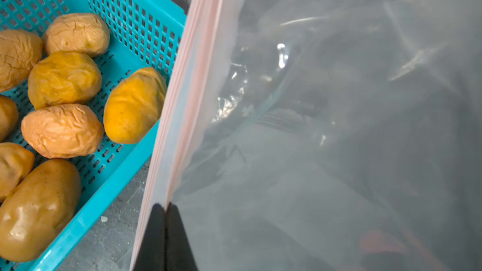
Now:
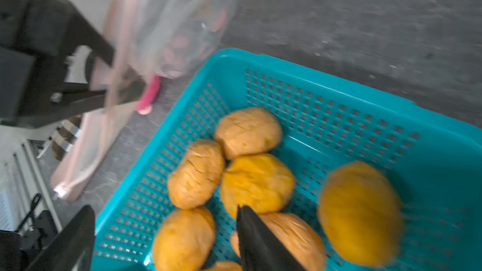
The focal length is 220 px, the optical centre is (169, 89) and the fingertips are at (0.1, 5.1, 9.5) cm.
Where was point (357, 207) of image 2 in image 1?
[127, 96]
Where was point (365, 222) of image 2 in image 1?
[127, 107]
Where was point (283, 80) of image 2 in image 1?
out of view
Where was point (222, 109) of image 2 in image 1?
[59, 9]
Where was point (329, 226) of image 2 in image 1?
[106, 112]
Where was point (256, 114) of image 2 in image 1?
[87, 17]
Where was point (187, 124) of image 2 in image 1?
[3, 7]
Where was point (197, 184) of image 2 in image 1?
out of view
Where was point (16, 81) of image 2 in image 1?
out of view
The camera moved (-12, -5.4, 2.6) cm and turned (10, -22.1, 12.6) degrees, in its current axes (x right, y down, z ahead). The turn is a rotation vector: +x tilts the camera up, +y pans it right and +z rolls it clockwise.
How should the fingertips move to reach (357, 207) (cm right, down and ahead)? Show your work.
In image 1: (127, 96)
Lens distortion: small
With the camera's turn undone = (127, 96) rotated by (-10, 22.1, -12.6) degrees = (220, 135)
Disparity in x = 220 − 357 = -137 px
Pixels from centre = 220 − 169 = 51 px
Depth = (focal length × move right − pixels from centre × move ahead) ÷ disparity = (220 × (-12) − 51 × 2.6) ÷ (-137) = (-2640 − 132.6) ÷ (-137) = -2772.6 ÷ (-137) = 20.2 cm
Right of the camera ≈ 17.4 cm
Down from the camera ≈ 10.1 cm
From the fingertips = (right, down, depth) − fingertips = (17.4, 10.1, 20.2) − (0.1, 5.1, 9.5) = (17.3, 5.0, 10.7) cm
Between the fingers? no
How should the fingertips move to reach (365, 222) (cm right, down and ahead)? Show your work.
In image 1: (127, 107)
Lens distortion: small
With the camera's turn undone = (127, 107) rotated by (-10, 22.1, -12.6) degrees = (222, 147)
Disparity in x = 222 − 365 = -143 px
Pixels from centre = 222 − 169 = 53 px
Depth = (focal length × move right − pixels from centre × move ahead) ÷ disparity = (220 × (-12) − 53 × 2.6) ÷ (-143) = (-2640 − 137.8) ÷ (-143) = -2777.8 ÷ (-143) = 19.4 cm
Right of the camera ≈ 17.4 cm
Down from the camera ≈ 11.0 cm
From the fingertips = (right, down, depth) − fingertips = (17.4, 11.0, 19.4) − (0.1, 5.1, 9.5) = (17.3, 5.9, 9.9) cm
Between the fingers? no
